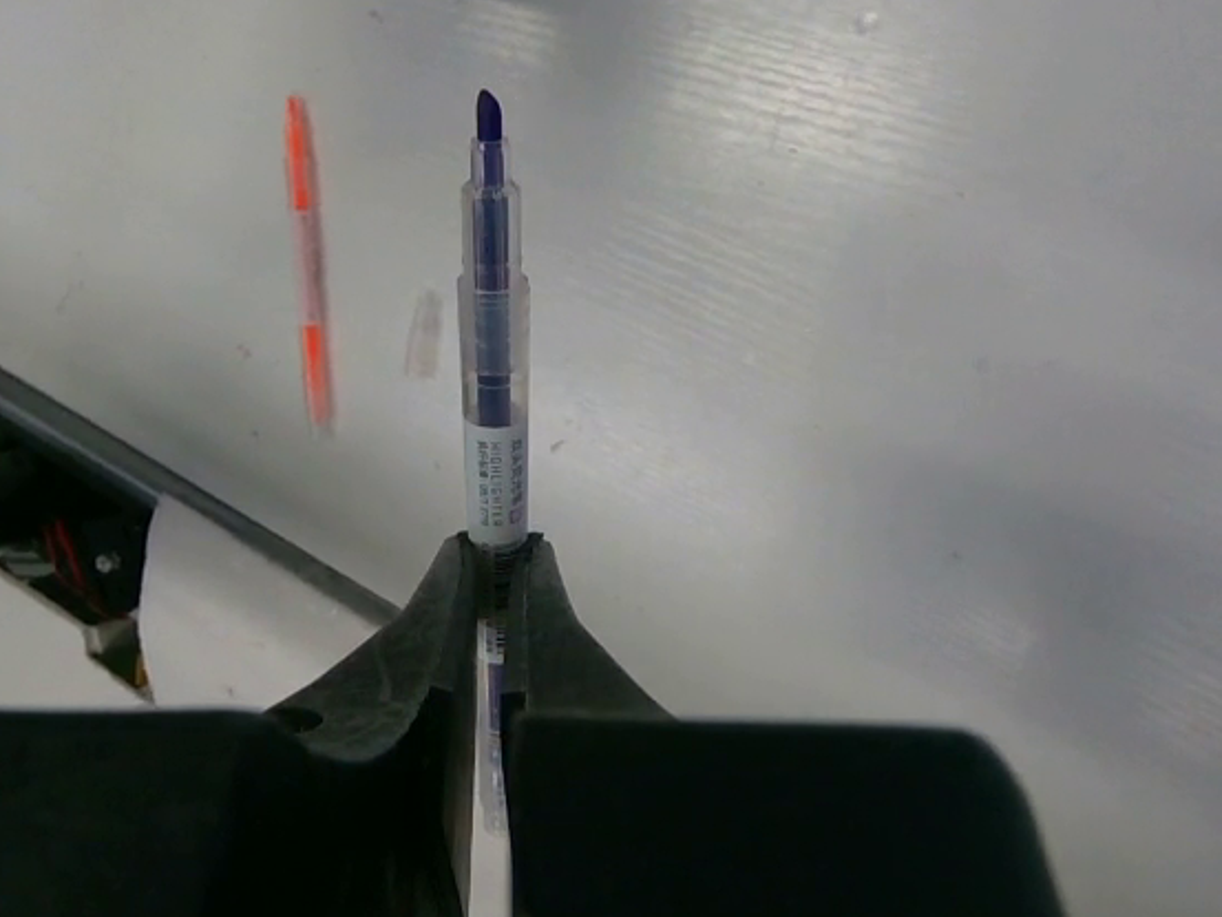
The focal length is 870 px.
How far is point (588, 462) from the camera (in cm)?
33.4
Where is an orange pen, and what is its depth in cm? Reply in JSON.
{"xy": [297, 116], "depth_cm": 35.5}
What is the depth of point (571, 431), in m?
0.334
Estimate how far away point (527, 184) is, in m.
0.316
